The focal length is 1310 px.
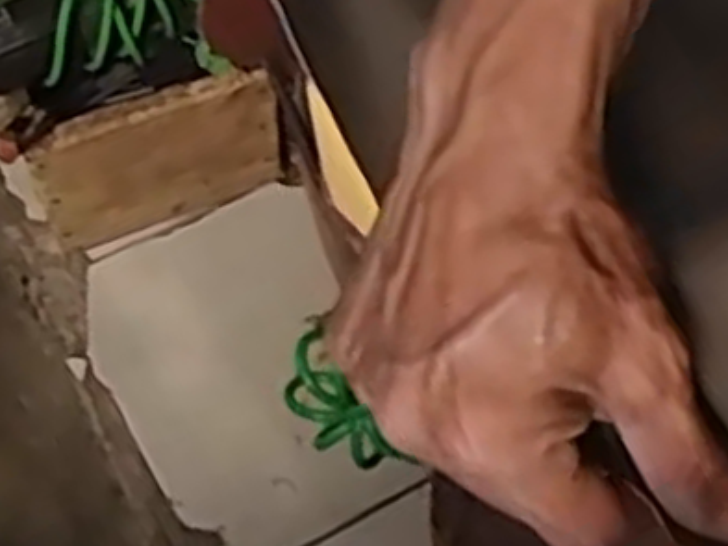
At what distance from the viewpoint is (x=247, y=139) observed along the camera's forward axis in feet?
3.457

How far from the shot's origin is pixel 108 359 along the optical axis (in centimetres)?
104.6

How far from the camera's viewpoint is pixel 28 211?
1.116m

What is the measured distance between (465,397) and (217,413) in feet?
2.403

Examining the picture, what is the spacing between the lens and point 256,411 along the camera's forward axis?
3.440 ft

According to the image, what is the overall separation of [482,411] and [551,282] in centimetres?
3.7

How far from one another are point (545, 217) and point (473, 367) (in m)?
0.042

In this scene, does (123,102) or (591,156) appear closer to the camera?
(591,156)

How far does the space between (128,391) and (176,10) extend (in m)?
0.300

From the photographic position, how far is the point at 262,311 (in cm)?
108.5

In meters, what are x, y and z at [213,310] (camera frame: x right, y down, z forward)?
(-0.123, 0.030, 1.080)

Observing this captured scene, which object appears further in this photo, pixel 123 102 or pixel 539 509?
pixel 123 102

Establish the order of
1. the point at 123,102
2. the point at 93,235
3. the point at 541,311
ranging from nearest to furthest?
the point at 541,311 → the point at 123,102 → the point at 93,235

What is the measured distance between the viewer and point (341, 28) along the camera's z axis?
45.5 cm

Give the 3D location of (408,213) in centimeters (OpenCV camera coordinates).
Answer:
(1.2, -1.6, 35.6)

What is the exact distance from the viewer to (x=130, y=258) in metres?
1.091

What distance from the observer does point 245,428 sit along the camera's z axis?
104.4 cm

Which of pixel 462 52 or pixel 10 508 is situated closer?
pixel 462 52

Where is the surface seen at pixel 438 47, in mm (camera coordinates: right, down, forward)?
(20, -60, 347)

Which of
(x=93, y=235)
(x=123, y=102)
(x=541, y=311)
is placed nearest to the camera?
(x=541, y=311)

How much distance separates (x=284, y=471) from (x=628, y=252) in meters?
0.723

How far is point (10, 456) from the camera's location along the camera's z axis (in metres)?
1.039

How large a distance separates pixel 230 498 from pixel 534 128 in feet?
2.406
